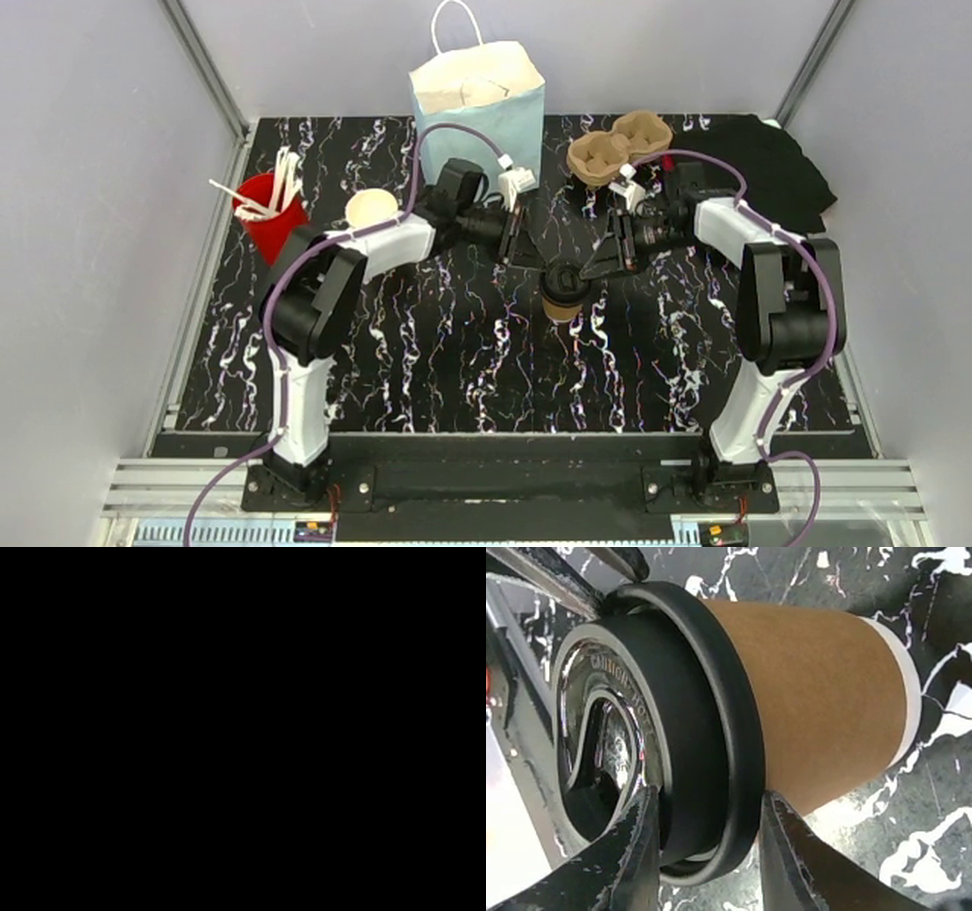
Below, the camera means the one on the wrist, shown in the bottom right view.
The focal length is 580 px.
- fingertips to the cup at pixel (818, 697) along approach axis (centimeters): 2.7
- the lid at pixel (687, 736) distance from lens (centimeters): 13.6
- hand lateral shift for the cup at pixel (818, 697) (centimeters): 2.9 to the right
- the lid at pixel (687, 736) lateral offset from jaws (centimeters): 0.6 to the left
